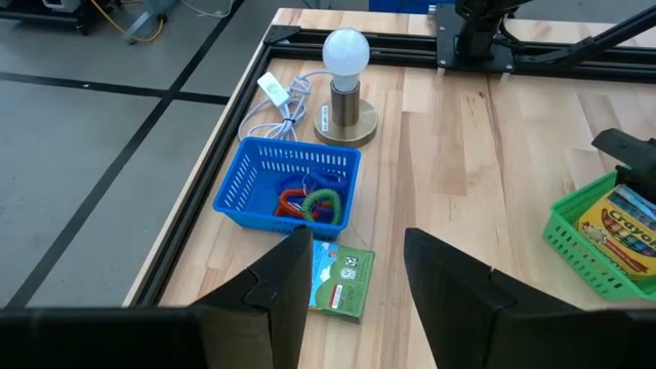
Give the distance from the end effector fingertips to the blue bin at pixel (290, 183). approximately 0.347 m
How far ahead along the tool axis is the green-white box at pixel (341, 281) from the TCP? approximately 0.194 m
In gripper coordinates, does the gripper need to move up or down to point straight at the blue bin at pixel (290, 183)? down
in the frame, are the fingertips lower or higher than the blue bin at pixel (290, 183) lower
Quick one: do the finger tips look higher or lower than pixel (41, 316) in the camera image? higher
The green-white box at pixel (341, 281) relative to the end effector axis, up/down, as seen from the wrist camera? 0.154 m down
